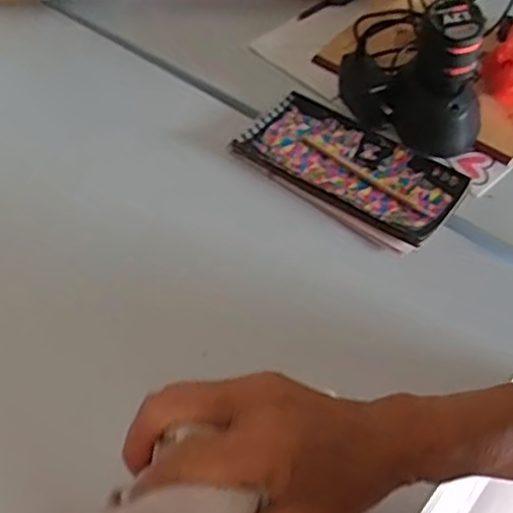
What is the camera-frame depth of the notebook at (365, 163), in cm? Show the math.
Edges: (258, 122), (444, 221)
Real size across the view ~ 16.9 cm
Size in pixels = sqrt((444 - 258)**2 + (221 - 122)**2) = 211 px
Focal length ~ 720 px
Depth = focal length * real size / size in pixels = 720 * 16.9 / 211 = 57.7 cm
